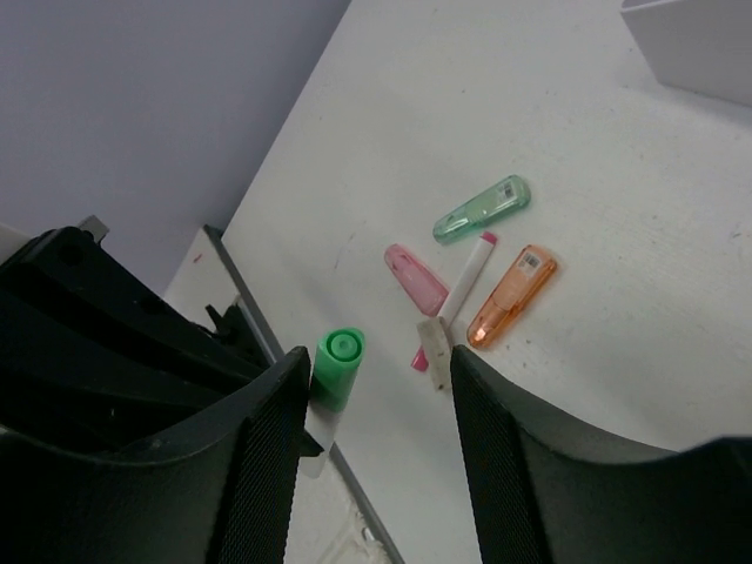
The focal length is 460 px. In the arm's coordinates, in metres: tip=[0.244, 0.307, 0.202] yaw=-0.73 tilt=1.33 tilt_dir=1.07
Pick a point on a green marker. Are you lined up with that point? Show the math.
Green marker: at (341, 349)
Going straight down, the gripper lands at: (600, 400)
Offset right in the picture ≈ 0.011 m, ignoring height (the point only appears left of the landing spot because of the viewpoint)
Offset up in the picture ≈ -0.008 m, ignoring height (the point only appears above the landing spot because of the viewpoint)
Picture right, in the arm's axes = (cos(yaw), sin(yaw)) = (cos(-0.73), sin(-0.73)) = (0.745, -0.667)
Picture up, in the arm's axes = (-sin(yaw), cos(yaw)) = (0.667, 0.745)
Move = offset right × picture right + offset up × picture up = 0.011 × (0.745, -0.667) + (-0.008) × (0.667, 0.745) = (0.003, -0.013) m
New position = tip + move = (0.244, 0.307) + (0.003, -0.013) = (0.247, 0.294) m
Length of the move = √(0.003² + (-0.013)²) = 0.013 m
Lined up (within 0.02 m)? 0.013 < 0.02, so yes
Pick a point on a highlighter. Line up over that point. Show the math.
Highlighter: at (534, 267)
Going straight down, the gripper lands at: (600, 400)
Offset right in the picture ≈ -0.025 m
Offset up in the picture ≈ 0.091 m
Picture right, in the arm's axes = (cos(yaw), sin(yaw)) = (cos(-0.73), sin(-0.73)) = (0.745, -0.667)
Picture up, in the arm's axes = (-sin(yaw), cos(yaw)) = (0.667, 0.745)
Move = offset right × picture right + offset up × picture up = -0.025 × (0.745, -0.667) + 0.091 × (0.667, 0.745) = (0.042, 0.084) m
New position = tip + move = (0.244, 0.307) + (0.042, 0.084) = (0.286, 0.391) m
Length of the move = √(0.042² + 0.084²) = 0.094 m
Lined up already (within 0.02 m)? 0.094 ≥ 0.02, so no
